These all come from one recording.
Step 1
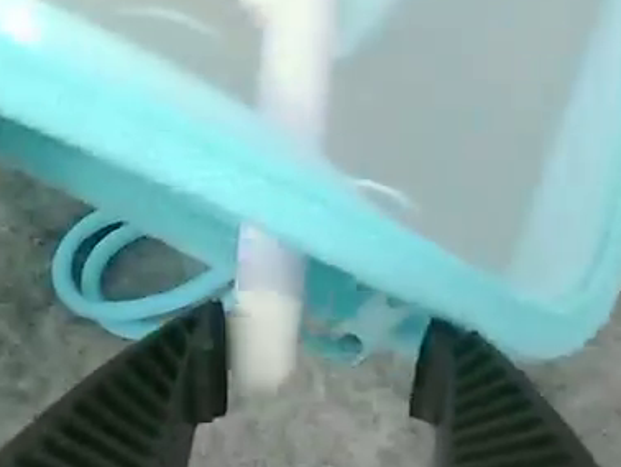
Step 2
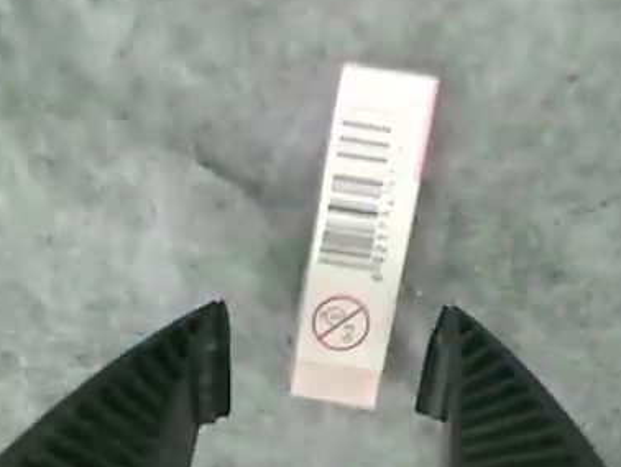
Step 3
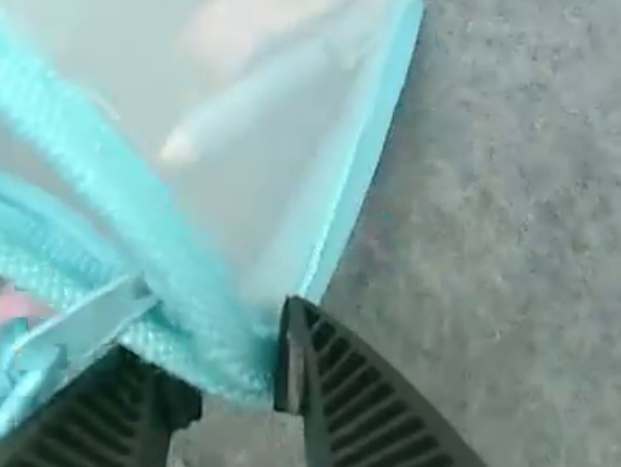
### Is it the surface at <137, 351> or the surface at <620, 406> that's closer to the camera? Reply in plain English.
the surface at <137, 351>

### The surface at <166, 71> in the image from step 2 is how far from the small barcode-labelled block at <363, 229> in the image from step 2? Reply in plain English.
That's roughly 4 cm.

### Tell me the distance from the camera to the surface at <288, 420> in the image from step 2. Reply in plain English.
Maybe 15 cm.

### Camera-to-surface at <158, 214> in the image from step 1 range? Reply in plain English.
Its depth is about 13 cm.

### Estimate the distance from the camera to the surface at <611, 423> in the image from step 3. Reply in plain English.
It's about 27 cm away.

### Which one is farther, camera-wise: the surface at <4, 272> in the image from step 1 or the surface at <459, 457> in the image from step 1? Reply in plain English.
The surface at <4, 272> in the image from step 1 is further away.

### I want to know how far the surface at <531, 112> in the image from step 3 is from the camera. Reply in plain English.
Depth: 28 cm.

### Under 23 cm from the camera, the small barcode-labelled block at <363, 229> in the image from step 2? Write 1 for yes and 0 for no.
1

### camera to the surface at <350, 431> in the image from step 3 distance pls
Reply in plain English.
Roughly 10 cm from the viewpoint.

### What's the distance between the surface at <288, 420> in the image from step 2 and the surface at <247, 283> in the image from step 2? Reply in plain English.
Close to 3 cm.

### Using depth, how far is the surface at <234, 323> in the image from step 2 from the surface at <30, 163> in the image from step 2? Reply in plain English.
Best guess: 5 cm.

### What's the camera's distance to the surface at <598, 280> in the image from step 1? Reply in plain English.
Depth: 15 cm.

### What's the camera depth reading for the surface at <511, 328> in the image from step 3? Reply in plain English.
Roughly 27 cm from the viewpoint.

